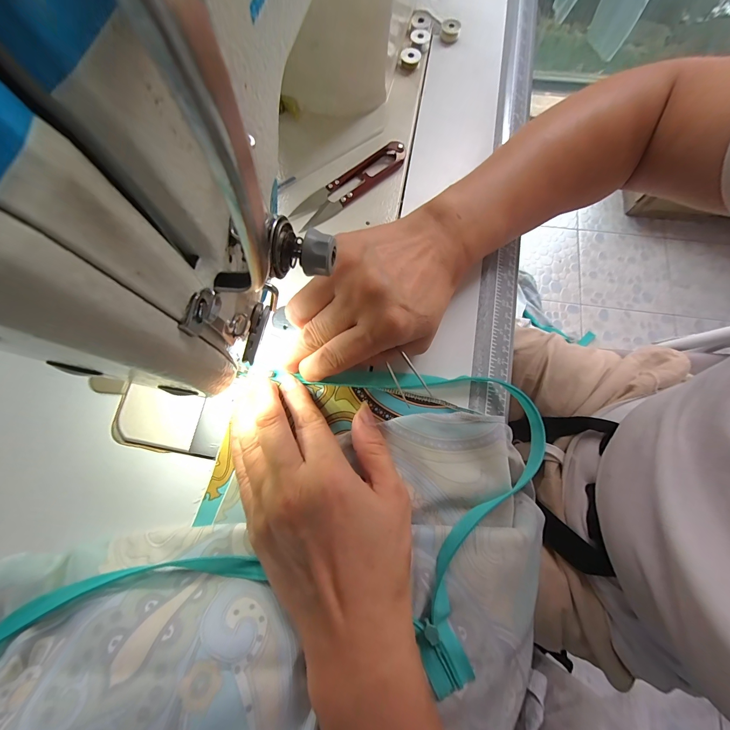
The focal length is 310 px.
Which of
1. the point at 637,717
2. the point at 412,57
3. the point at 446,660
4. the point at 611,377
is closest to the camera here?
the point at 446,660

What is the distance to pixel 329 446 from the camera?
182 mm

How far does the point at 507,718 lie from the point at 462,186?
348 mm

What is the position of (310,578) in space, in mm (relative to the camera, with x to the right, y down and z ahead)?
(-28, 111, 160)

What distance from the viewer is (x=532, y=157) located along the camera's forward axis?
22.4cm

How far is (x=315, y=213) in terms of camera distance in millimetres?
269

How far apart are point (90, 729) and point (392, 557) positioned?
0.491 feet

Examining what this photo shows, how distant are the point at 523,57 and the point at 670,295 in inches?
46.81

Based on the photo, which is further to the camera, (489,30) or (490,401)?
(489,30)

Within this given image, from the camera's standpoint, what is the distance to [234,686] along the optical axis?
156 millimetres

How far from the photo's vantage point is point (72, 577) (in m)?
0.173

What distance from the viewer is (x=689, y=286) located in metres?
1.078

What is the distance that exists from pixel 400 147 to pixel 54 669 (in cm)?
40.4

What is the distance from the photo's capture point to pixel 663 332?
1.030 metres

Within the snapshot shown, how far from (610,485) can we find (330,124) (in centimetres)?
43.7

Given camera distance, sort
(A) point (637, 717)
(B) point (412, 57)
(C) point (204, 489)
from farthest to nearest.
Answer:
(A) point (637, 717), (B) point (412, 57), (C) point (204, 489)

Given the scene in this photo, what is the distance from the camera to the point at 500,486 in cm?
20.8

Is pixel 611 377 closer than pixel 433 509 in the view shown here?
No

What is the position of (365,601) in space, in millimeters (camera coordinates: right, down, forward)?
(0, 119, 155)

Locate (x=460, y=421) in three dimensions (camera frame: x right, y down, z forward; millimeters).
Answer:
(65, 38, 209)

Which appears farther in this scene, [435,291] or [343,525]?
[435,291]

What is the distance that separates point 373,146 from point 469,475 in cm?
29.5

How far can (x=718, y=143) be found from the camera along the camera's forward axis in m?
0.219
